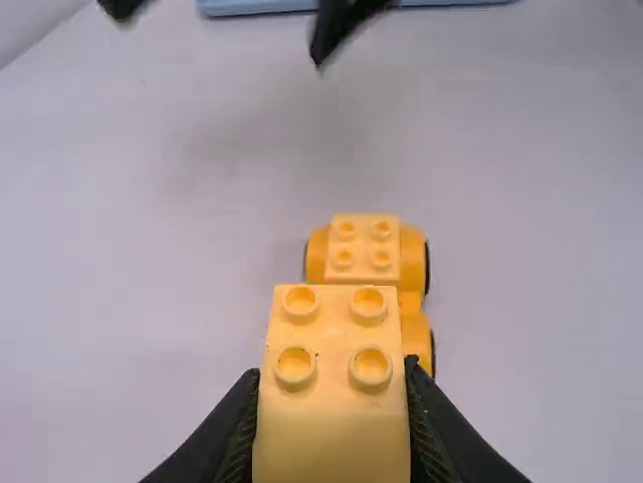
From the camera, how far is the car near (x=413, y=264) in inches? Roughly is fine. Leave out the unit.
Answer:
7
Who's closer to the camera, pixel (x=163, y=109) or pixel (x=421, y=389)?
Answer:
pixel (x=421, y=389)
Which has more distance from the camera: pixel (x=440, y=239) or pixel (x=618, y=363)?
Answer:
pixel (x=440, y=239)
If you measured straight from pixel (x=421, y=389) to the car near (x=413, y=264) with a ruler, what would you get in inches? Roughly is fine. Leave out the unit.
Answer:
4
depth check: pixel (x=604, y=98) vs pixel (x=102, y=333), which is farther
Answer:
pixel (x=604, y=98)
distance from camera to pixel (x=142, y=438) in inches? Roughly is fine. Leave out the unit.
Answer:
7
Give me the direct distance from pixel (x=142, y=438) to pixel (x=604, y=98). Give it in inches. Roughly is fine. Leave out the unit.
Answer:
14
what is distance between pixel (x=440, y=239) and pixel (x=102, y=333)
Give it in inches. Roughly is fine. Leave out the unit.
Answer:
7
